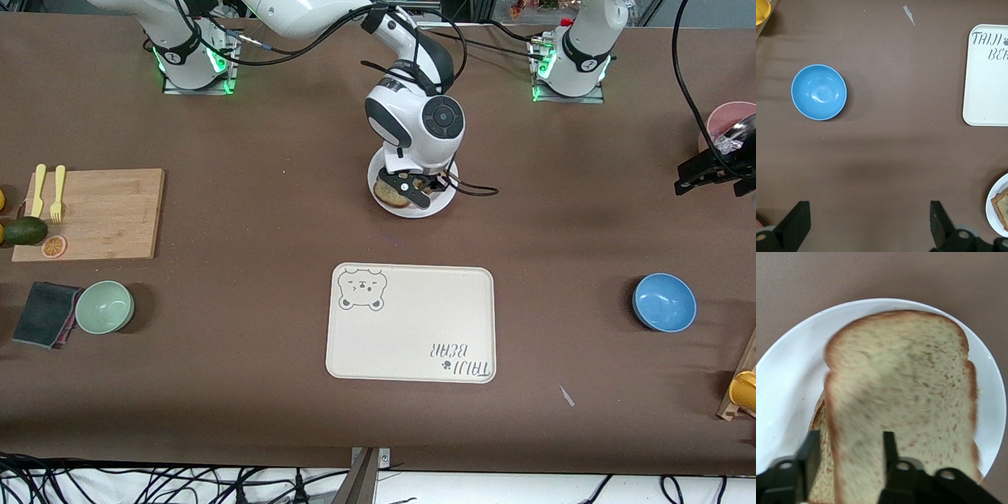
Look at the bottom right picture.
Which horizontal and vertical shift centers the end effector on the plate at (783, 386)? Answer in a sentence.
Adjust 5.6 centimeters left and 3.0 centimeters up.

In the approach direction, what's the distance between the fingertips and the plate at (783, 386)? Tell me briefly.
Approx. 3.9 centimeters.

